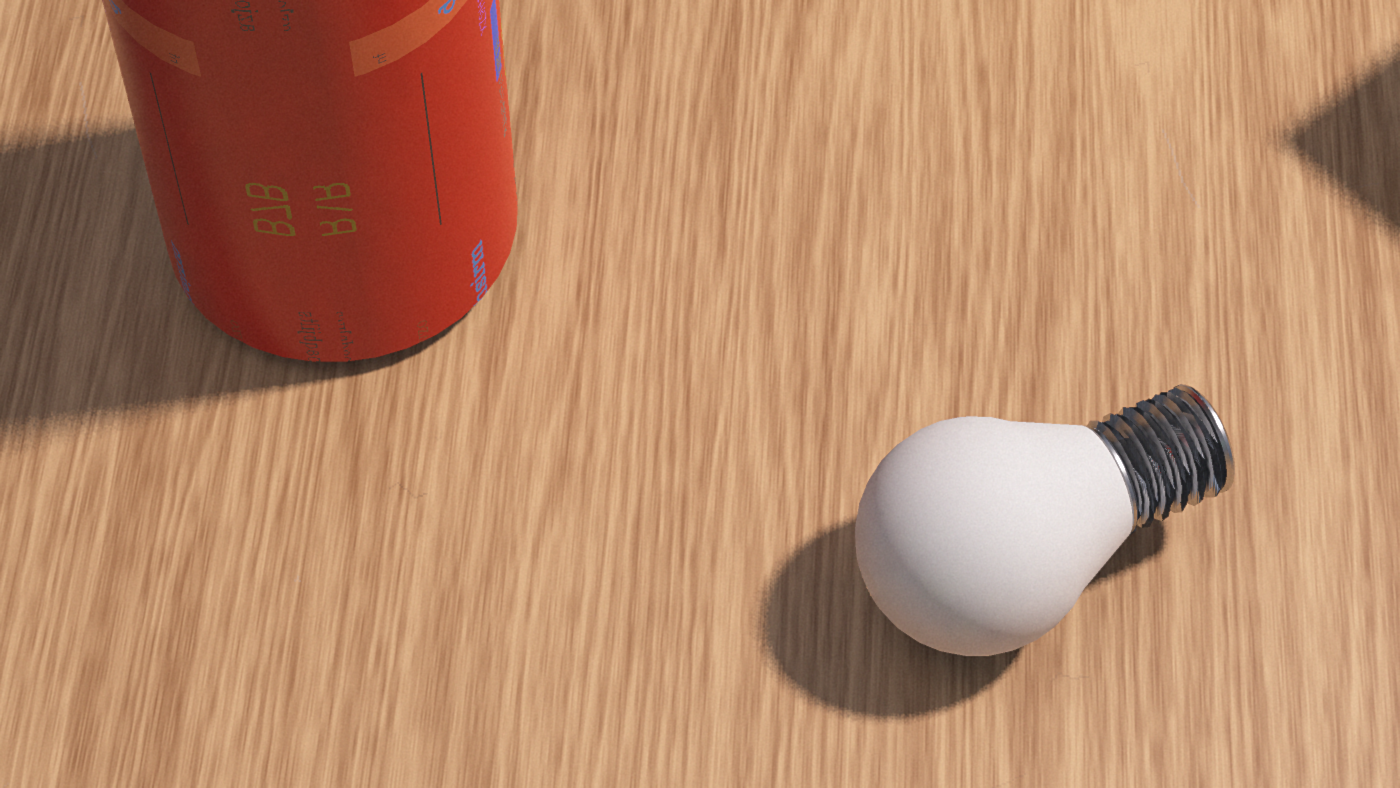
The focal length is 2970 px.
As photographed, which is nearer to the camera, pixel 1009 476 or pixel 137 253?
pixel 1009 476

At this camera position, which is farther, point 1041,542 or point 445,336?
point 445,336

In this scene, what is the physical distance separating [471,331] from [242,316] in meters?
0.054

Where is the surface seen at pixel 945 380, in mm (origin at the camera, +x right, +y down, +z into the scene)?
(56, -3, 679)

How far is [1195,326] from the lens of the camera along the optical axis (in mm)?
687

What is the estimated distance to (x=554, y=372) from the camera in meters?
0.681

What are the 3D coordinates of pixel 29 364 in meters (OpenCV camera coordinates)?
(-0.154, -0.007, 0.683)

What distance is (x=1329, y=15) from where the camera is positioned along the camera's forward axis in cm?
73.9

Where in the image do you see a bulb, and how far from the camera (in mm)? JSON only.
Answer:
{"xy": [1025, 514], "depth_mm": 604}

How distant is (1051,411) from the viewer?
67.4 cm

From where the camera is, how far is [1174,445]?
0.628 m

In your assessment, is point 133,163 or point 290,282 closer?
point 290,282

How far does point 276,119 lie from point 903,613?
0.538 ft

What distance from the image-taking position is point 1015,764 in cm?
62.6

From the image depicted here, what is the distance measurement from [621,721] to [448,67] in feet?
0.469

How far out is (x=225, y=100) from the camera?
1.965 ft

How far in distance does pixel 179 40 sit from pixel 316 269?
0.074 metres

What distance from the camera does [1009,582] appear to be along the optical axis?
60.4cm
